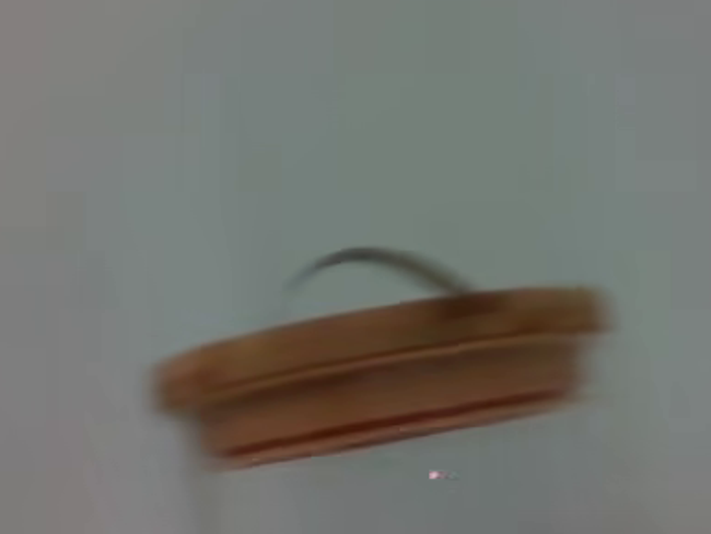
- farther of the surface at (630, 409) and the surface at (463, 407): surface at (630, 409)
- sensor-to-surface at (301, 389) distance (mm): 316
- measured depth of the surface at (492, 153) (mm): 411
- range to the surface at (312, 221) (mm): 411
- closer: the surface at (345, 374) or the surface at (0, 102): surface at (345, 374)
